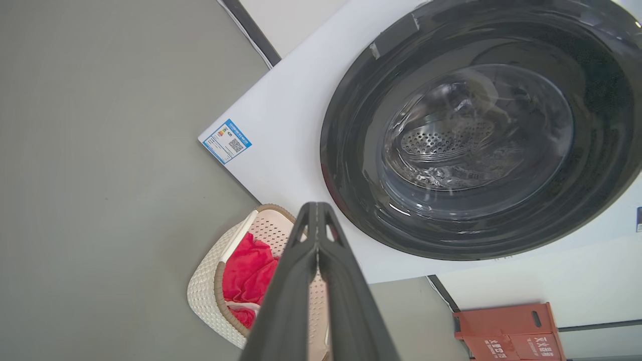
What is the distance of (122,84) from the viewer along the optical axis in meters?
0.540

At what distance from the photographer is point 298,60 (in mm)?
428

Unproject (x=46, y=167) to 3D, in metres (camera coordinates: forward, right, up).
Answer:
(0.381, -0.447, 0.039)

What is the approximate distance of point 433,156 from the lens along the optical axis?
50.6cm

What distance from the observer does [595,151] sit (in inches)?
14.21

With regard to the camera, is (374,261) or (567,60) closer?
(567,60)

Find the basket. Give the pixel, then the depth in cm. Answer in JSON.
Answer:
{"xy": [205, 291], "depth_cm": 40.4}

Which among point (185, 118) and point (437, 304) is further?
point (437, 304)

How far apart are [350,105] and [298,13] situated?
802 mm

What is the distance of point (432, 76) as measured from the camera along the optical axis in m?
0.378

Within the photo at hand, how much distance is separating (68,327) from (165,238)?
0.191 m

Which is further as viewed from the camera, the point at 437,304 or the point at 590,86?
the point at 437,304

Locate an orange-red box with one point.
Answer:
(506, 331)

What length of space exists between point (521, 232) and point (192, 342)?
68.0cm

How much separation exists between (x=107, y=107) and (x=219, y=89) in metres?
0.340

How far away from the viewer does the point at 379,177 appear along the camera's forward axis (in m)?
0.523

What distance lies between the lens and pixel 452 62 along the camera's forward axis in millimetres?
355

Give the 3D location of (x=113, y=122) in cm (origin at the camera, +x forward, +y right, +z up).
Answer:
(49.5, -42.6, 14.1)

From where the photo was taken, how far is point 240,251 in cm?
57.4
